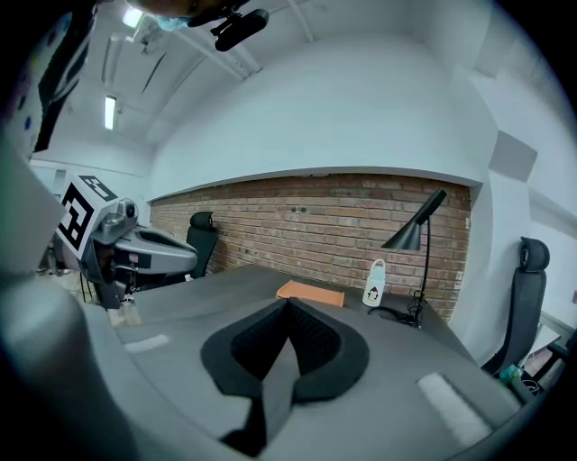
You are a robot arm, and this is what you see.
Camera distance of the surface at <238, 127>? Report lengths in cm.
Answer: 104 cm
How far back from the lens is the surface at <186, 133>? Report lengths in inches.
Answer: 64 in
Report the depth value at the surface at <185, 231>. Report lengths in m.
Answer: 1.69 m
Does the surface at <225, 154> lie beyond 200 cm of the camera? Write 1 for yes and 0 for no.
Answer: 0
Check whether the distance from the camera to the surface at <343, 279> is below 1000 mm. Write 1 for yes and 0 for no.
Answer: 1
